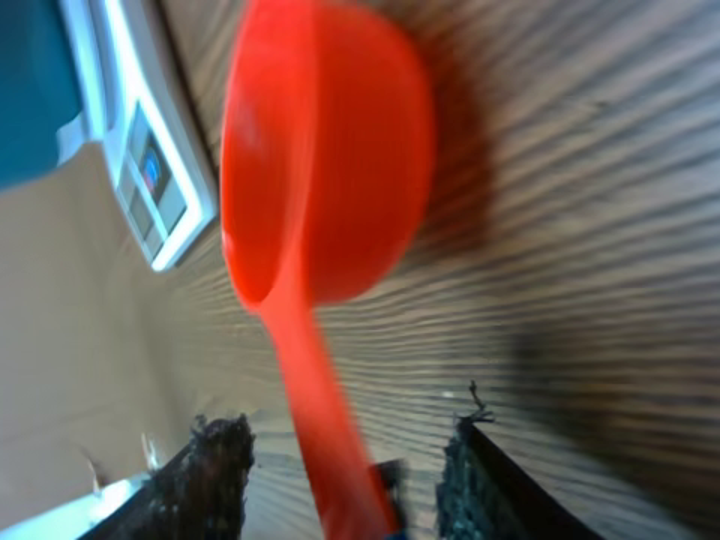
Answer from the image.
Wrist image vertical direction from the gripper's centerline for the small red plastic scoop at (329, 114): up
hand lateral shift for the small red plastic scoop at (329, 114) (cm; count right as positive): -0.4
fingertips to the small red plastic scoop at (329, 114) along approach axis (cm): 1.3
